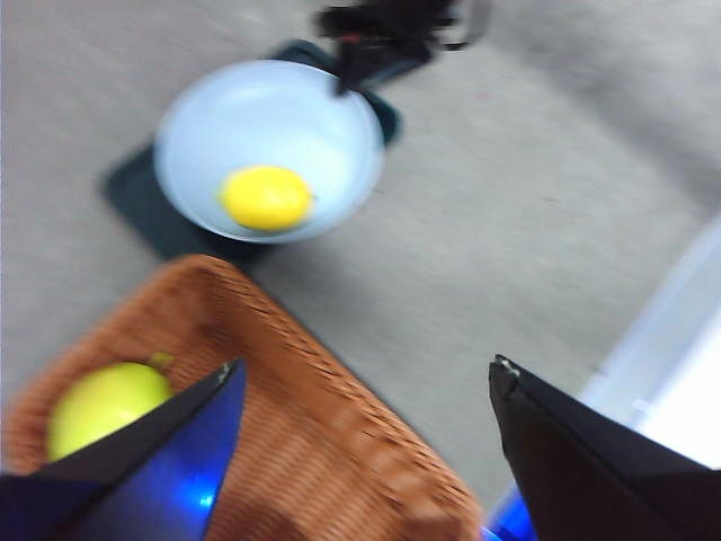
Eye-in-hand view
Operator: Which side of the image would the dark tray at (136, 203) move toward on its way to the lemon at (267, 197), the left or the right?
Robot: right
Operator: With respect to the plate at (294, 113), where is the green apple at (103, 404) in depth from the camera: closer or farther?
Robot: closer
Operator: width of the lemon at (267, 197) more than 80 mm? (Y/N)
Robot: N
